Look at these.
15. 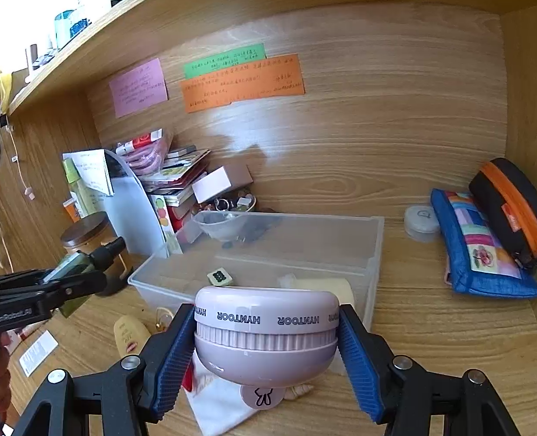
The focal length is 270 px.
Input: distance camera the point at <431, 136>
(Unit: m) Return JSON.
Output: {"result_m": 0.330}
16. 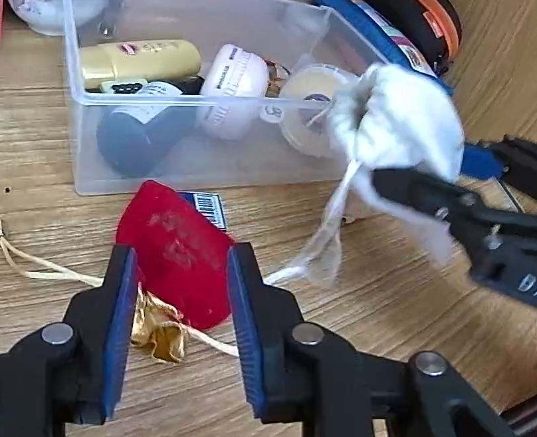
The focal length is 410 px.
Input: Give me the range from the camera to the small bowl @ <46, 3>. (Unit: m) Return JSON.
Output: {"result_m": 0.243}
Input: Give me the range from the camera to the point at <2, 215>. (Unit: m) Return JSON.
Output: {"result_m": 0.181}
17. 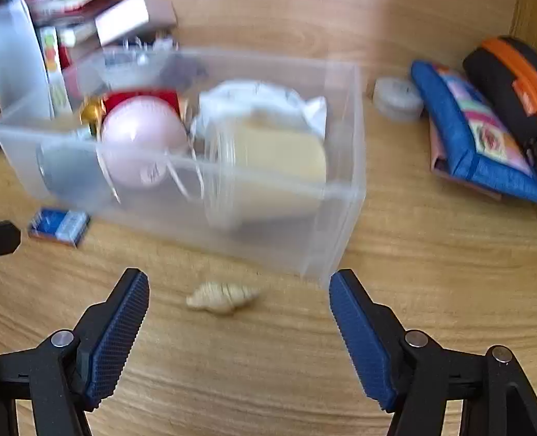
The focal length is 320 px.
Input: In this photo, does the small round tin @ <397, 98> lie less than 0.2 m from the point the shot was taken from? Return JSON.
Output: {"result": false}
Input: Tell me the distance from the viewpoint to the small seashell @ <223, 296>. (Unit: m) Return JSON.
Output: {"result_m": 0.168}
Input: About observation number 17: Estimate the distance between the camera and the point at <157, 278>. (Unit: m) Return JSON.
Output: {"result_m": 0.184}
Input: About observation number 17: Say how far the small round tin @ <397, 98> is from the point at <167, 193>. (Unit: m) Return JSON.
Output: {"result_m": 0.285}
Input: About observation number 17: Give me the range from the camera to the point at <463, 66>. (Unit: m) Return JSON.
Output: {"result_m": 0.292}
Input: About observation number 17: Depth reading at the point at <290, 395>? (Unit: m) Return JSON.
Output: {"result_m": 0.143}
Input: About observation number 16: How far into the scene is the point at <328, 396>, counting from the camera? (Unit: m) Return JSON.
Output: {"result_m": 0.069}
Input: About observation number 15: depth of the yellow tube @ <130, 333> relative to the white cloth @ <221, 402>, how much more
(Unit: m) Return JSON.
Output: {"result_m": 0.076}
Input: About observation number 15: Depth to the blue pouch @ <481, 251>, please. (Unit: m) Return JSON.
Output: {"result_m": 0.222}
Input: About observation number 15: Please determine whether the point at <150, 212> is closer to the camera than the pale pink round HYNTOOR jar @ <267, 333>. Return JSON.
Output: {"result": false}
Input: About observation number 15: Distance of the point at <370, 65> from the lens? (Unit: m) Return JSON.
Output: {"result_m": 0.313}
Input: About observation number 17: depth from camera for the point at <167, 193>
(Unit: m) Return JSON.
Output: {"result_m": 0.162}
